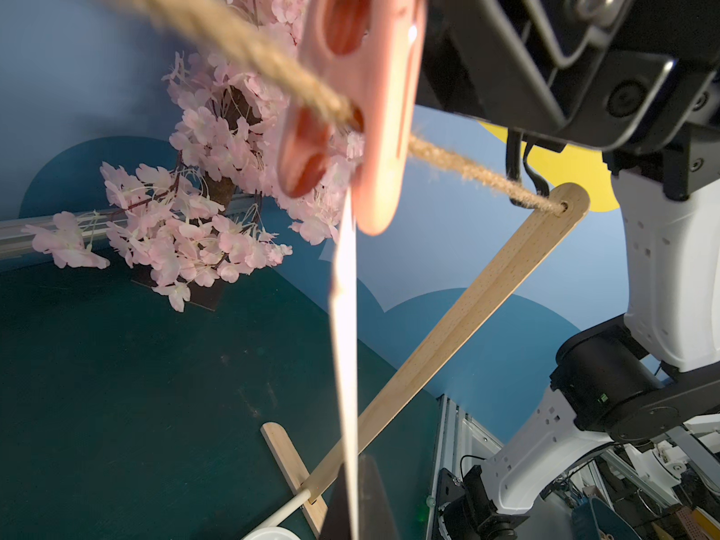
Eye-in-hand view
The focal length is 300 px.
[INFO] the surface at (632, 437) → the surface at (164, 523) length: 488 mm
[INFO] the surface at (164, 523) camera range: 311 mm
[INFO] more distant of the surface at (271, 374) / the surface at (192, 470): The surface at (271, 374)
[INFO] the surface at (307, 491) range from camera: 394 mm
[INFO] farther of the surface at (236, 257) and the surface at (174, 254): The surface at (236, 257)
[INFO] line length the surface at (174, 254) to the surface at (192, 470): 252 mm
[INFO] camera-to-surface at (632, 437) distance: 286 mm
